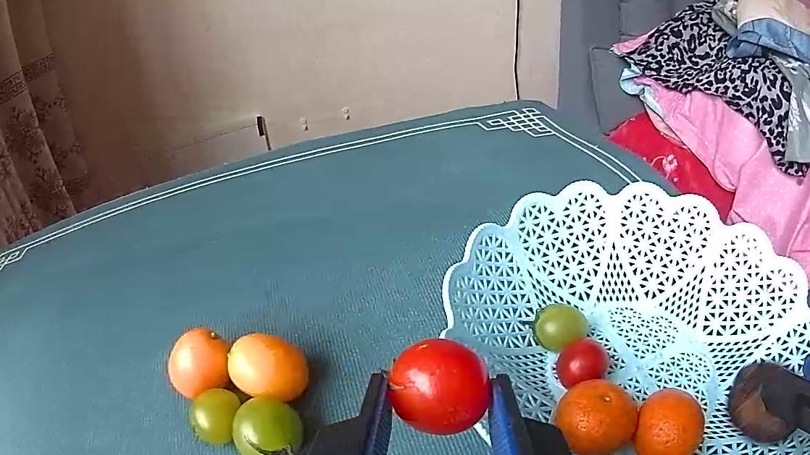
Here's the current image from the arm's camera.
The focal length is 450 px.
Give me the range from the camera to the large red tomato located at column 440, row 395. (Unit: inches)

4.4 in.

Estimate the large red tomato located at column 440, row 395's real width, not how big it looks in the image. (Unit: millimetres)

27 mm.

